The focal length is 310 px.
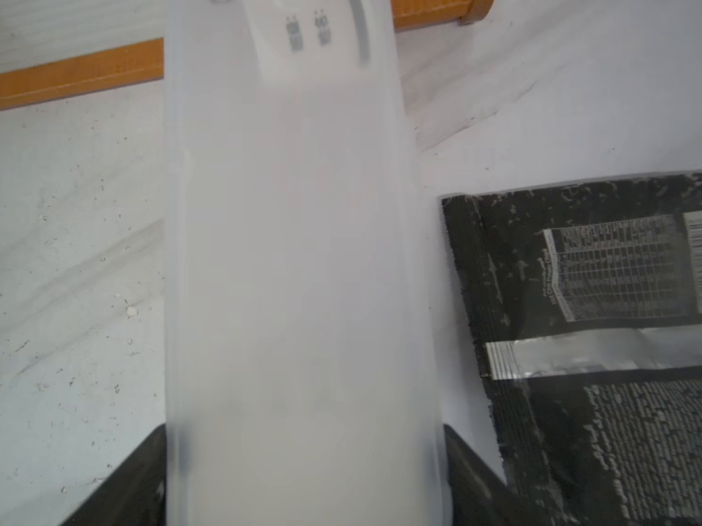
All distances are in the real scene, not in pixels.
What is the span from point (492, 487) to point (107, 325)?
0.225m

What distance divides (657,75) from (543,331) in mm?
150

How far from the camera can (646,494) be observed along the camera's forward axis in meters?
0.147

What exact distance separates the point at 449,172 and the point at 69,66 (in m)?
0.271

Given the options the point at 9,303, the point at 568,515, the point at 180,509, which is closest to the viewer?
the point at 180,509

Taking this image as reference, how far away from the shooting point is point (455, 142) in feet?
0.651

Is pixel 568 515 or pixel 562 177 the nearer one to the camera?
pixel 568 515

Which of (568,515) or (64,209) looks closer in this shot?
(568,515)

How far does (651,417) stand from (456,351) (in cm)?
7.8

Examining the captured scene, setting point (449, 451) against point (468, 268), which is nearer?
point (449, 451)

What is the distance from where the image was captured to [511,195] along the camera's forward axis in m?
0.187

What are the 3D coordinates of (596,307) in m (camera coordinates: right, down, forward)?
(0.116, 0.020, 0.170)

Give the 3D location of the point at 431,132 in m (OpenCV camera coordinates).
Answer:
(0.047, -0.074, 0.200)

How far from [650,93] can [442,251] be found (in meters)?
0.136

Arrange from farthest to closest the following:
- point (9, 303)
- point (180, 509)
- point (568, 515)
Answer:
point (9, 303)
point (568, 515)
point (180, 509)

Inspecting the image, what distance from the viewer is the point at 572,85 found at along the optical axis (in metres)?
0.200

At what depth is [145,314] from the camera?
18.9 cm

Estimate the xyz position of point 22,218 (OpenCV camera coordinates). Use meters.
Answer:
(-0.246, -0.031, 0.201)

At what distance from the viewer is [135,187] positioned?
7.93 inches

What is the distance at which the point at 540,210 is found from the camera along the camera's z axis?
0.183 meters

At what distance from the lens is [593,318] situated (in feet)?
0.553

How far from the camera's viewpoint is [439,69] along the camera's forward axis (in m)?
0.205

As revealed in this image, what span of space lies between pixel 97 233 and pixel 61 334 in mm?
69
